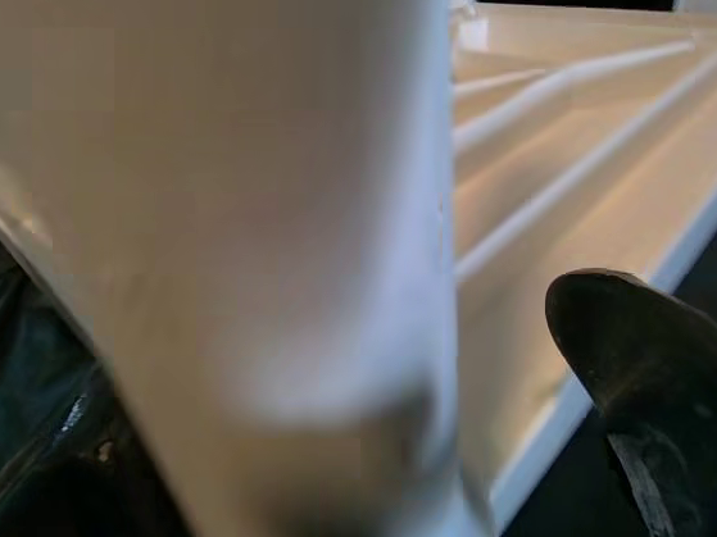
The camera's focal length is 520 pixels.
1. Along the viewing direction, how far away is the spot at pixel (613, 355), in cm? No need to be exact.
8 cm
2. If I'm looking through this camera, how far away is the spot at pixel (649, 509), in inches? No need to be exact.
3 in
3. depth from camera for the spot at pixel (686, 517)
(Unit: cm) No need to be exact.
7 cm
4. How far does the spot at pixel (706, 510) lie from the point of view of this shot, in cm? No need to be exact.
6 cm
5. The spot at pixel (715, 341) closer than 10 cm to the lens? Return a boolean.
true
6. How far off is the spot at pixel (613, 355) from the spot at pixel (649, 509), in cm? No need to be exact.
2 cm
